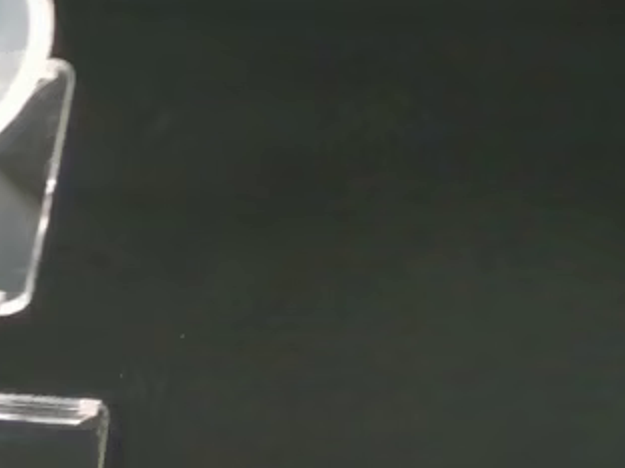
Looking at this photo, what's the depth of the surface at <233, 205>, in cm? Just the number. 50.2
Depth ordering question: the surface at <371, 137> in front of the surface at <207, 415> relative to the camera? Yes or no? no
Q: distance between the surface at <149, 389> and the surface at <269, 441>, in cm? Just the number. 4.8
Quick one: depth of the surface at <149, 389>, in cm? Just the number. 44.0
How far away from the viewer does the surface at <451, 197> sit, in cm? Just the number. 51.4
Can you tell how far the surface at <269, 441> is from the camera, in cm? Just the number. 43.1
